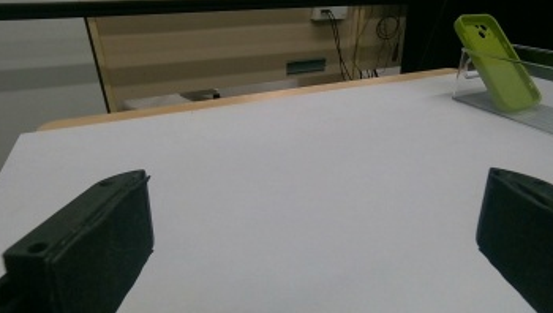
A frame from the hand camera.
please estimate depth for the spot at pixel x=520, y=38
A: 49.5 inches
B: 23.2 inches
A

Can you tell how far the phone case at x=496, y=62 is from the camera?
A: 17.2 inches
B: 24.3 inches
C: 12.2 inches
A

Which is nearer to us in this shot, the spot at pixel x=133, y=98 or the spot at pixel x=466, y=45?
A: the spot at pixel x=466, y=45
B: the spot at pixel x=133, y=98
A

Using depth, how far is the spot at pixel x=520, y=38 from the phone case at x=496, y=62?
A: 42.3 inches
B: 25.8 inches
A

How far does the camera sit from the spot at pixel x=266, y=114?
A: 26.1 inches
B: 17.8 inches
B

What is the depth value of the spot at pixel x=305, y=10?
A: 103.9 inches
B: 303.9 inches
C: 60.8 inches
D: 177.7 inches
C

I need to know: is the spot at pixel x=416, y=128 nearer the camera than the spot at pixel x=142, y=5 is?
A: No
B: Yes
B

